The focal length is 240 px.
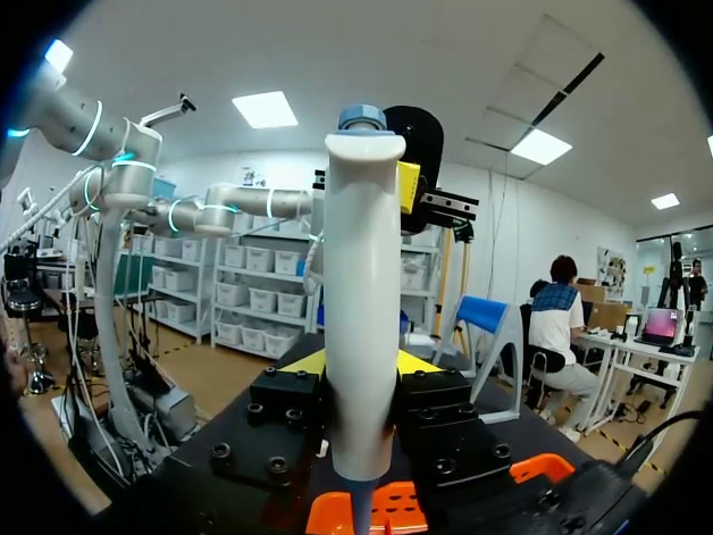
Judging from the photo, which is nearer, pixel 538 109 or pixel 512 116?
pixel 538 109

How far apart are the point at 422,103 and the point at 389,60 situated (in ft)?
1.96

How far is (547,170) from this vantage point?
2.24 m

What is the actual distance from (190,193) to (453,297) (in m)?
4.06

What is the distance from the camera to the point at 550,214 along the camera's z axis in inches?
103.94

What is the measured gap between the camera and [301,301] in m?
2.35

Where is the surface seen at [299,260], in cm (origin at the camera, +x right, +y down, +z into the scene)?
(-57.9, -6.8, 237.9)

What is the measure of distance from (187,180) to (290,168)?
187.3cm

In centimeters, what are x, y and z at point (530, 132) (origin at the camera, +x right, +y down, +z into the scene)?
(175.6, -136.3, 165.4)

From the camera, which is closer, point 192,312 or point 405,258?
point 405,258

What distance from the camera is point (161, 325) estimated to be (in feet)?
8.13

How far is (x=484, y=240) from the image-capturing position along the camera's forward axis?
2.69m

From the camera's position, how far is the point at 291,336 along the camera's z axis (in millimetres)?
2321

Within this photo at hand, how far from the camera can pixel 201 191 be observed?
297.0 cm

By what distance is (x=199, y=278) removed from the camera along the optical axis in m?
2.33

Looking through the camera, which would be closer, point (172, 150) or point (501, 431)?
point (501, 431)

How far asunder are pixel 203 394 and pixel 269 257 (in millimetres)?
1499
